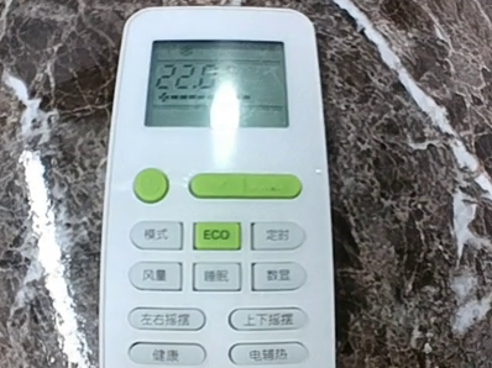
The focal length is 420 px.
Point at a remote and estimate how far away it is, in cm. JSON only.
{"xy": [216, 268], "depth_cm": 9.5}
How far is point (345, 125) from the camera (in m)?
0.125
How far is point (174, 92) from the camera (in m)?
0.107
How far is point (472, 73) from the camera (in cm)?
13.4
